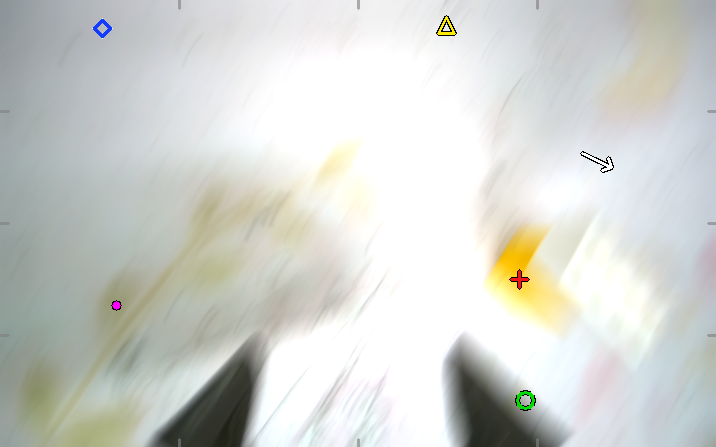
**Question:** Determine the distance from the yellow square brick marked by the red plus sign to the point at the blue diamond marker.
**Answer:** 9.9 in

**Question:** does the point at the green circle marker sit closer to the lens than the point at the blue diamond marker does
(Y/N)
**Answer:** N

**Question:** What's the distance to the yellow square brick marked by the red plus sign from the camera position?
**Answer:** 5.8 in

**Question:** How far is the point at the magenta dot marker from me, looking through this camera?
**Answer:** 4.6 in

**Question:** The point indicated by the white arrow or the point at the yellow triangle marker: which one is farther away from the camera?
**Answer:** The point indicated by the white arrow

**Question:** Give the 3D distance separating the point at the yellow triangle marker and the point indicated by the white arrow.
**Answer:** 6.8 in

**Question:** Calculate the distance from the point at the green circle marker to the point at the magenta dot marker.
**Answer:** 9.8 in

